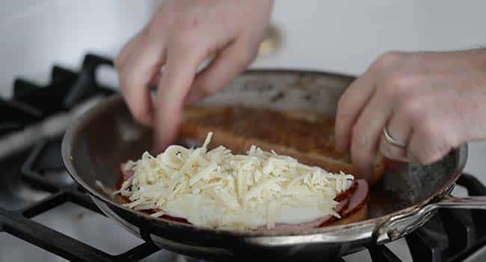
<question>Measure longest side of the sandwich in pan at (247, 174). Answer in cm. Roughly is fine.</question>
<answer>It measures roughly 16 cm.</answer>
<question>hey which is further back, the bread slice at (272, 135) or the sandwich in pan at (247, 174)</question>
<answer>It's the bread slice.</answer>
